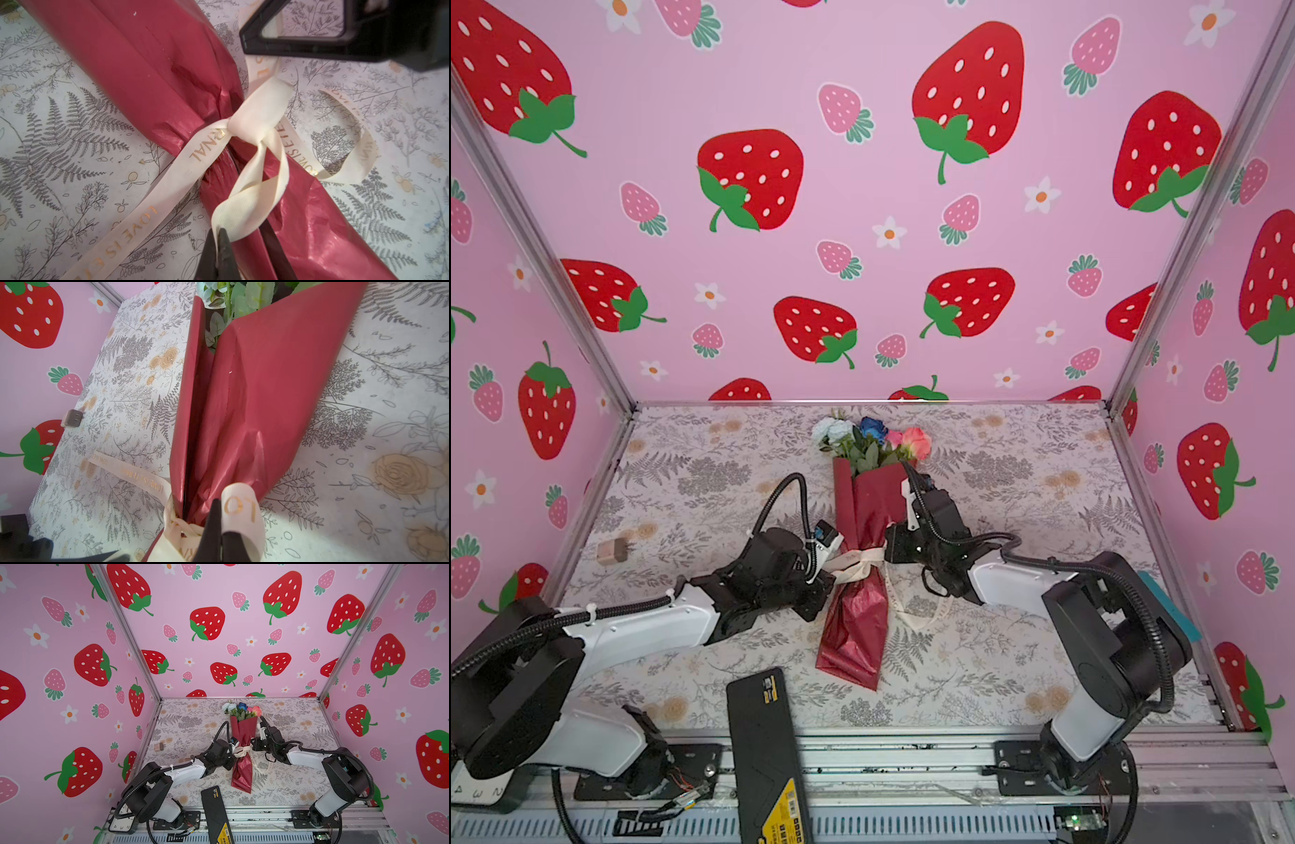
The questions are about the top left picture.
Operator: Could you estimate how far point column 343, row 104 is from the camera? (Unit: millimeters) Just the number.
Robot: 199
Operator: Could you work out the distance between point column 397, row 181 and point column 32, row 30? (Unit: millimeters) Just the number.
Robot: 456
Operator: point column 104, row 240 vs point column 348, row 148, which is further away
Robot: point column 348, row 148
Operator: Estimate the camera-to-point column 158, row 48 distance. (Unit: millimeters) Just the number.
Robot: 142
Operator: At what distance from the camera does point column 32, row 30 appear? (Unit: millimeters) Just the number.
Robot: 188
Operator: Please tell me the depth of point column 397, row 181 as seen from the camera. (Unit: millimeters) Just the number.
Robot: 175
